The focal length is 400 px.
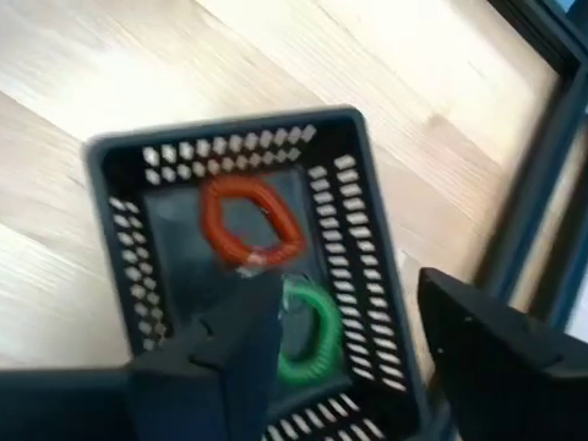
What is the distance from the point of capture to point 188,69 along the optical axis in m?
0.21

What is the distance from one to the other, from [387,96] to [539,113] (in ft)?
0.45

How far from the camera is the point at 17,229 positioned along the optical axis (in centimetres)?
18.0

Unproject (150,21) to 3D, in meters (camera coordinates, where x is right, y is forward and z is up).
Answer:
(-0.072, 0.203, 0.100)

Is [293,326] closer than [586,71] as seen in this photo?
Yes

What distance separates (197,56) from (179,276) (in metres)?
0.11

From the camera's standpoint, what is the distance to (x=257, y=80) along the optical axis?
0.721ft

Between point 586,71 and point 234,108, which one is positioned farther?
point 586,71

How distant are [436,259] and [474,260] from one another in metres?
0.03

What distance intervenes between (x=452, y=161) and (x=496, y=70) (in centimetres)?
8.2

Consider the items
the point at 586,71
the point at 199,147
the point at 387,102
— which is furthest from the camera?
the point at 586,71

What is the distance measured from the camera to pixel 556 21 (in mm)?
281

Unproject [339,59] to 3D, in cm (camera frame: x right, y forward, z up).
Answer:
(2.8, 23.8, 9.7)

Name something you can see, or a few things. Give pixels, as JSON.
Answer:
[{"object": "green clip ring", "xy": [309, 325]}, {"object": "black mesh tray", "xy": [344, 219]}, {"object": "red clip ring", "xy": [249, 219]}]

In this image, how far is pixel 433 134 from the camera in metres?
0.26

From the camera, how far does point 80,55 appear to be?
0.19 metres

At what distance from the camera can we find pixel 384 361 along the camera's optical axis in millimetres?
195

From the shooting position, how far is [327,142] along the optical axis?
0.19m
